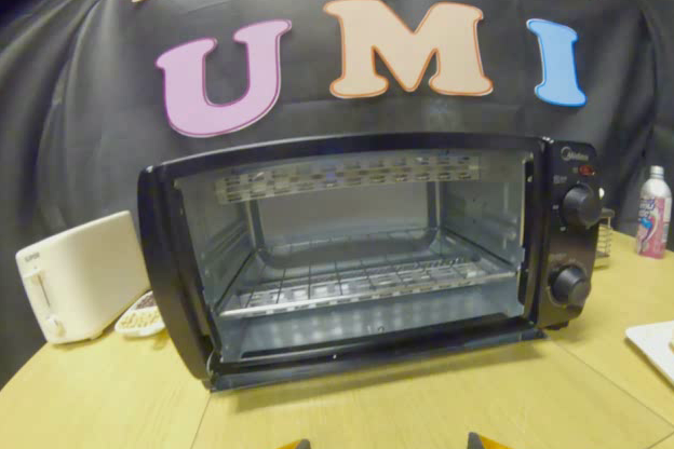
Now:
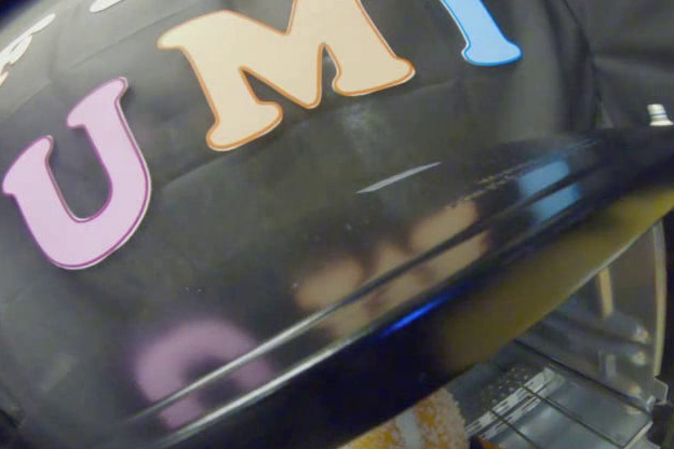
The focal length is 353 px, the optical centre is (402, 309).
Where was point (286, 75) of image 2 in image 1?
[401, 62]
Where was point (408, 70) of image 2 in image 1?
[488, 88]
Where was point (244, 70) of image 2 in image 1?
[375, 49]
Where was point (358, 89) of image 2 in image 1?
[445, 89]
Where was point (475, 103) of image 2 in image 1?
[529, 128]
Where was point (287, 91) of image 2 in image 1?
[397, 74]
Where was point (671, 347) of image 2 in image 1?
[525, 228]
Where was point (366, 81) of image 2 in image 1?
[454, 86]
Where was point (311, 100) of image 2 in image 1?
[410, 86]
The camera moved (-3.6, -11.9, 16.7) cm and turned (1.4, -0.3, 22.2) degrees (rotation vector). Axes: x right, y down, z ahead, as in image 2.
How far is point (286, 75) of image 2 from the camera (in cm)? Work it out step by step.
In image 1: (401, 62)
Lens distortion: too large to triangulate
Depth ≈ 39.3 cm
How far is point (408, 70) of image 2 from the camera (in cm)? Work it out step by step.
In image 1: (488, 88)
Lens distortion: too large to triangulate
Depth ≈ 45.4 cm
